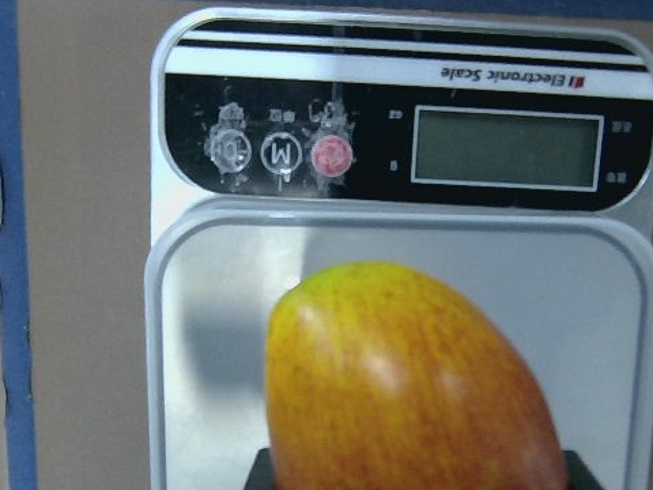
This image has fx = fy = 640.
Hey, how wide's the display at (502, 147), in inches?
0.8 inches
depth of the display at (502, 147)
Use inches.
7.1 inches
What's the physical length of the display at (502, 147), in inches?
2.1 inches
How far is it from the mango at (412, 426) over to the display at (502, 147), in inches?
3.8 inches
